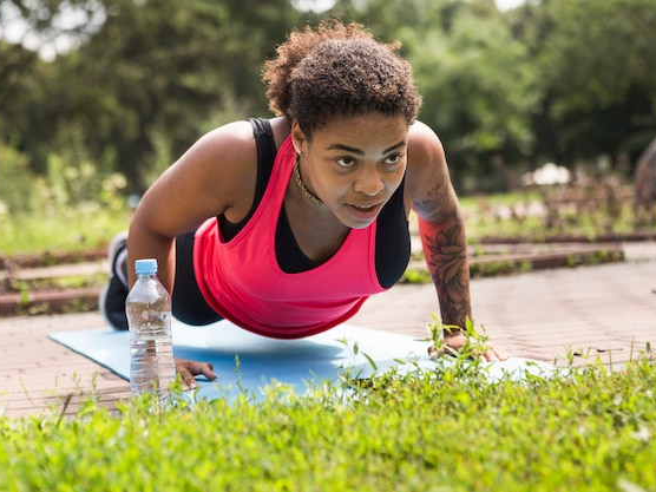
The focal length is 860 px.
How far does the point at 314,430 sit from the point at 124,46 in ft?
112

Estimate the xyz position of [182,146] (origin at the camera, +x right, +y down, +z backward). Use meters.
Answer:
(-6.49, -4.41, -38.43)

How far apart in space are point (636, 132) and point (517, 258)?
122 feet

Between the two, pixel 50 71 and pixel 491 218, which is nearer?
pixel 491 218

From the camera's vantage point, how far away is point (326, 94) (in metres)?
3.29

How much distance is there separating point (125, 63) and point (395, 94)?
1124 inches

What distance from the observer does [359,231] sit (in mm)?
3909

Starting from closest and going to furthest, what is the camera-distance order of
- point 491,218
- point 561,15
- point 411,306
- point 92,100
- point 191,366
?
point 191,366, point 411,306, point 491,218, point 92,100, point 561,15

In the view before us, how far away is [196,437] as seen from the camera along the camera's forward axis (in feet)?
8.09

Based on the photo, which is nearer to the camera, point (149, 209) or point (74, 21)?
point (149, 209)

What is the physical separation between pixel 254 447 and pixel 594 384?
50.1 inches

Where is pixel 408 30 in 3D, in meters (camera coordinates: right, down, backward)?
(4.06, -10.84, -43.17)

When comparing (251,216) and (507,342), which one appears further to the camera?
(507,342)

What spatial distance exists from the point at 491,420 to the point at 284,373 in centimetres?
170

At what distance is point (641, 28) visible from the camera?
123 feet

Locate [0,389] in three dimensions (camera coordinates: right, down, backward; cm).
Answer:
(-153, 67, -404)

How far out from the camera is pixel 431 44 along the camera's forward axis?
1640 inches

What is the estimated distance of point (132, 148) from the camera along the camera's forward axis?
39.9 meters

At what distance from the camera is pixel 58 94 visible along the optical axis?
2700 centimetres

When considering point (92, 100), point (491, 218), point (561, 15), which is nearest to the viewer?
point (491, 218)

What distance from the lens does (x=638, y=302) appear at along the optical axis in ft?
18.8

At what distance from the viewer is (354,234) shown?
392 cm

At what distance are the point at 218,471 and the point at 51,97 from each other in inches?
1048
